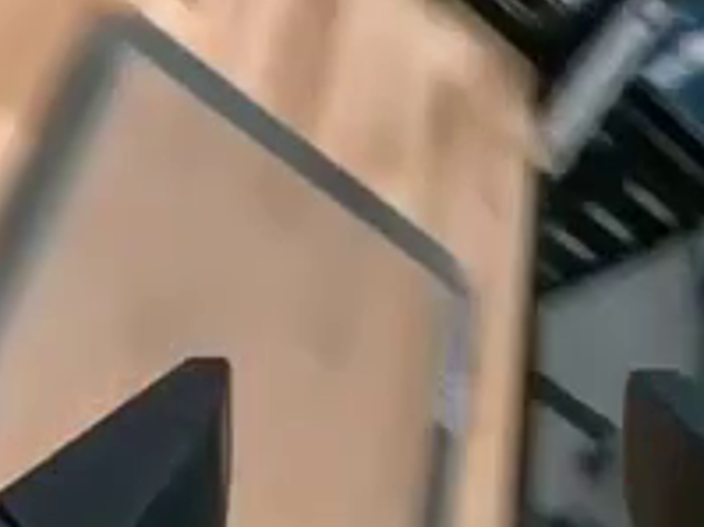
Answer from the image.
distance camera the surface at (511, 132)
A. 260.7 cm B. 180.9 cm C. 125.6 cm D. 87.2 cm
D.
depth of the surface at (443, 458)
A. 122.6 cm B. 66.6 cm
B.
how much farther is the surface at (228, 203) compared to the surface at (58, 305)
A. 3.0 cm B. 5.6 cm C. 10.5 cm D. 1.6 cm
C.
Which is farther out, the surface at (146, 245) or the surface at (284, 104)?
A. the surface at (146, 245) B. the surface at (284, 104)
B.
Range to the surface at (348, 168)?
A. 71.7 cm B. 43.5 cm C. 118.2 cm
A.
